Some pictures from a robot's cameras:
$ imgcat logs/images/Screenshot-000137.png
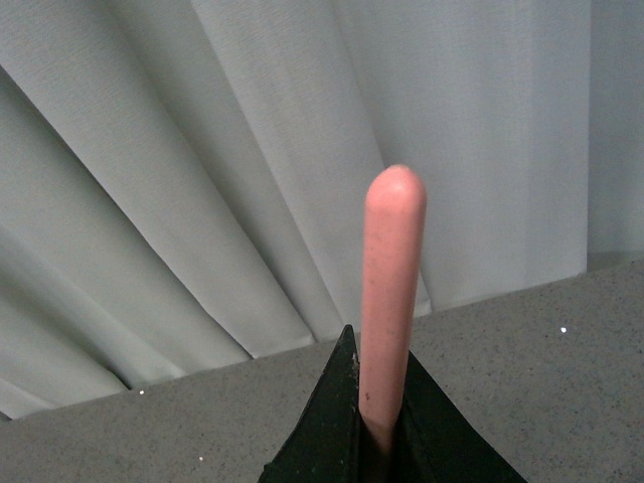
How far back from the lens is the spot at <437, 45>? 0.281m
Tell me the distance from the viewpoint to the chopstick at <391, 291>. 0.061m
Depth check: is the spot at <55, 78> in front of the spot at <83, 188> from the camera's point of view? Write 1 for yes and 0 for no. 1
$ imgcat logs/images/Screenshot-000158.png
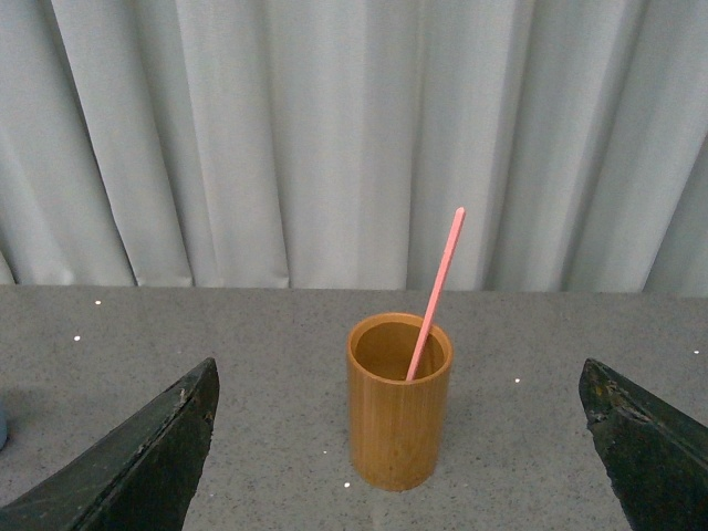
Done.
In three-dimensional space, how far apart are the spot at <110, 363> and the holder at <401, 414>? 0.366m
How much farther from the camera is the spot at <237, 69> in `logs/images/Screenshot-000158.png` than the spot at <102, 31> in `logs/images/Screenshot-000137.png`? 0.228m
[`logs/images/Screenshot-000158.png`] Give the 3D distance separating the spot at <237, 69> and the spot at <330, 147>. 0.136m
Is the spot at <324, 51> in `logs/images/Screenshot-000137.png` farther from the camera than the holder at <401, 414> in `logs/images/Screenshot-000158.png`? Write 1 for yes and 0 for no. 0
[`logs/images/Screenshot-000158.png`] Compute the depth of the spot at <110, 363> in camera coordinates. 0.507m
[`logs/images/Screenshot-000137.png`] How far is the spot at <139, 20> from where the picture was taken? 0.268m
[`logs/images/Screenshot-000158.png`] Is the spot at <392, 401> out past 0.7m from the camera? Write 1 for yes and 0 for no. 0
